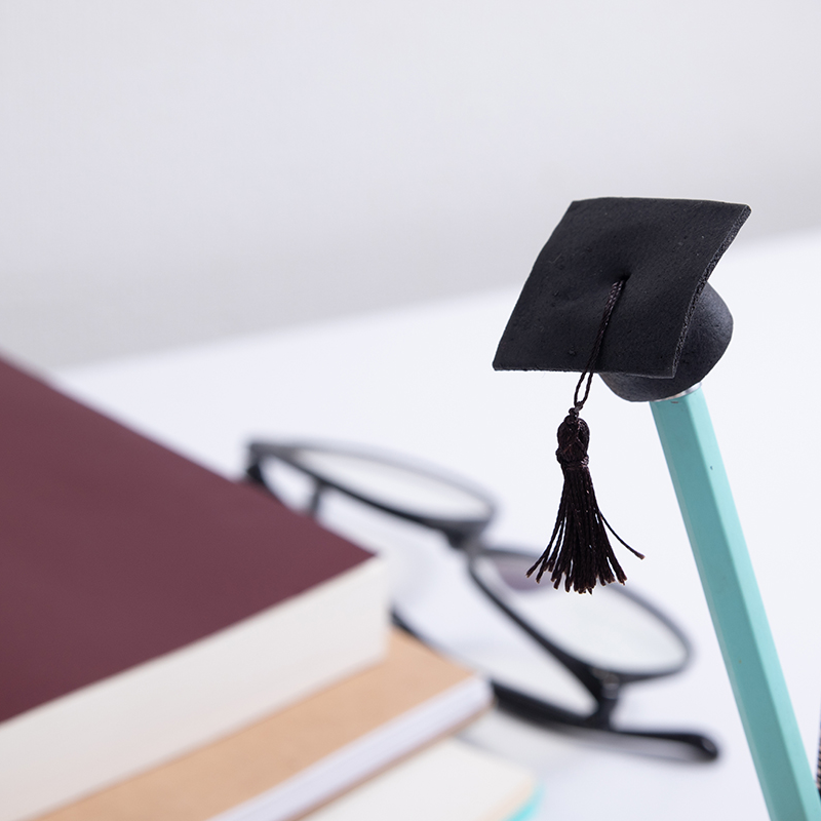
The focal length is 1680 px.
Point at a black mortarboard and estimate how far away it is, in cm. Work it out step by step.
Pixel: (619, 335)
Edges: (556, 586), (656, 202)
Size in pixels = √((656 − 556)² + (586 − 202)²) = 397 px
True size ≈ 5.3 cm
Depth = focal length × true size ÷ size in pixels = 1680 × 5.3 ÷ 397 = 22.4 cm
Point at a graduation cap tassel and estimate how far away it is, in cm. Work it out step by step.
Pixel: (579, 499)
Edges: (577, 590), (616, 282)
Size in pixels = √((616 − 577)² + (590 − 282)²) = 310 px
True size ≈ 4.3 cm
Depth = focal length × true size ÷ size in pixels = 1680 × 4.3 ÷ 310 = 23.3 cm
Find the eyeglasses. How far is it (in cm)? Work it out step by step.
Pixel: (456, 612)
Edges: (252, 442), (714, 756)
Size in pixels = √((714 − 252)² + (756 − 442)²) = 559 px
True size ≈ 14.8 cm
Depth = focal length × true size ÷ size in pixels = 1680 × 14.8 ÷ 559 = 44.5 cm
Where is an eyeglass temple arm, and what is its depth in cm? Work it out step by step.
Pixel: (596, 721)
Edges: (496, 697), (717, 751)
Size in pixels = √((717 − 496)² + (751 − 697)²) = 228 px
True size ≈ 5.3 cm
Depth = focal length × true size ÷ size in pixels = 1680 × 5.3 ÷ 228 = 39.1 cm
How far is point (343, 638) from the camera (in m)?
0.364
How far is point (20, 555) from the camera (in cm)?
36.3
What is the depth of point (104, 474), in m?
0.408
